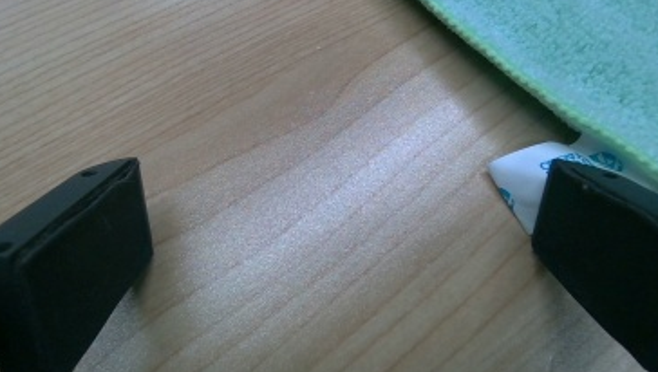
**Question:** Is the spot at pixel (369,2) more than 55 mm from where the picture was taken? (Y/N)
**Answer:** Y

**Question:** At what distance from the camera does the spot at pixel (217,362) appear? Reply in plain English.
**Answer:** Close to 87 mm.

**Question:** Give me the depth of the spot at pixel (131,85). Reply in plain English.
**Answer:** Around 112 mm.

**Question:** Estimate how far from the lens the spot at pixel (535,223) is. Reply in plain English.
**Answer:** It's about 92 mm away.

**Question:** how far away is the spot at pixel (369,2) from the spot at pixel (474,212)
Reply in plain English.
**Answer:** My estimate is 75 mm.

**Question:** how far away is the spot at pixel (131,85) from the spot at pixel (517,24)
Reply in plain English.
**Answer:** It's about 120 mm.

